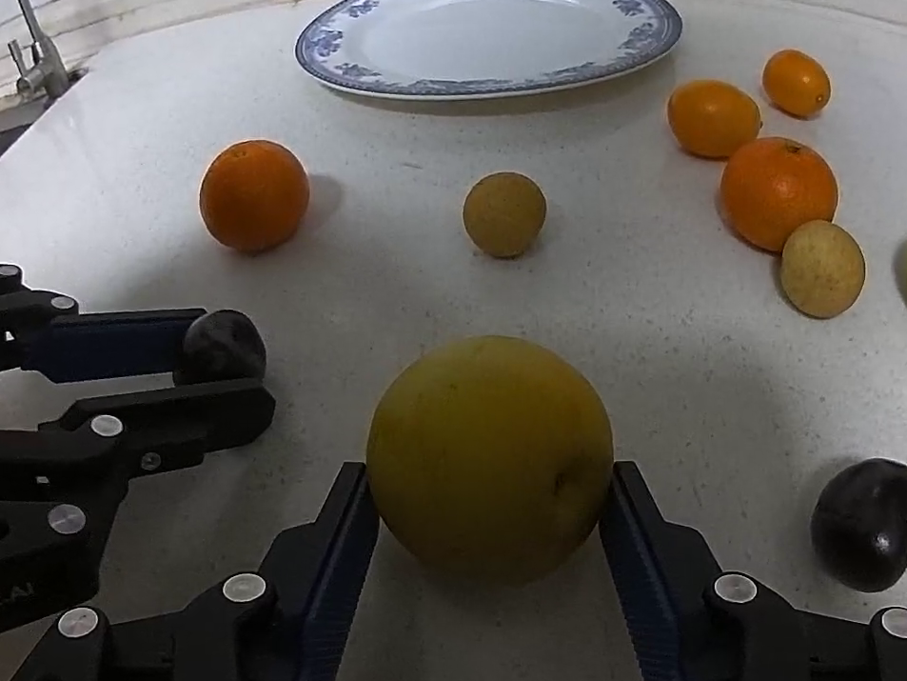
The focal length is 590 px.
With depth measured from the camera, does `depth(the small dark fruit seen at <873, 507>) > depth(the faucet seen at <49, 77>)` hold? No.
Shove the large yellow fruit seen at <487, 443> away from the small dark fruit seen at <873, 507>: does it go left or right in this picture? Left.
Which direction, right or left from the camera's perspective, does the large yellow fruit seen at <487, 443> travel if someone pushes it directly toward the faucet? Left.
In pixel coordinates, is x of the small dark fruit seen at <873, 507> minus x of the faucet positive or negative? Positive.
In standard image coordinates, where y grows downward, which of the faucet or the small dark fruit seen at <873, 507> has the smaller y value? The faucet.
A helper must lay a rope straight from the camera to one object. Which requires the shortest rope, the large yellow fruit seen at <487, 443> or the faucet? The large yellow fruit.
